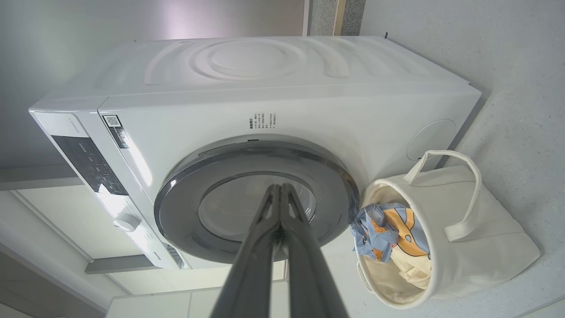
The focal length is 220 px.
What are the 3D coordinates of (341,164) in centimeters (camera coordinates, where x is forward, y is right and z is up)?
(44.5, 12.6, -1.3)

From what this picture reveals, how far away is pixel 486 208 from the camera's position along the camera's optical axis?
37.9cm

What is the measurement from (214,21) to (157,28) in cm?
26.9

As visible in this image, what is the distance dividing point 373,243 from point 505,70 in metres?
0.432

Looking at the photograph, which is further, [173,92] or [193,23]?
[193,23]

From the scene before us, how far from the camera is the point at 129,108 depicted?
0.340 m

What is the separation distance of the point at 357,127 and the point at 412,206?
16.9 centimetres

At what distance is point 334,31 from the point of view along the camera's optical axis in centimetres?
84.6

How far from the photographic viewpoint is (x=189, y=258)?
2.227 feet

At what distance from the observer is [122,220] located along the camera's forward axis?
51.1cm

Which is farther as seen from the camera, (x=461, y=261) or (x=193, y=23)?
(x=193, y=23)

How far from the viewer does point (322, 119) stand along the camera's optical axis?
15.60 inches

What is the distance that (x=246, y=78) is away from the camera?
0.424 meters

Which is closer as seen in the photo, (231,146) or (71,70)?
(231,146)

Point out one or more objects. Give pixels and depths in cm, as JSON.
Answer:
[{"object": "door", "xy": [185, 189], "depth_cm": 43.3}]

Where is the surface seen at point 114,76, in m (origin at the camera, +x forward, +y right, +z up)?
(0.438, -0.341, 0.171)

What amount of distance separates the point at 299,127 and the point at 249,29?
946 millimetres

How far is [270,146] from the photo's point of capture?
37.6 cm
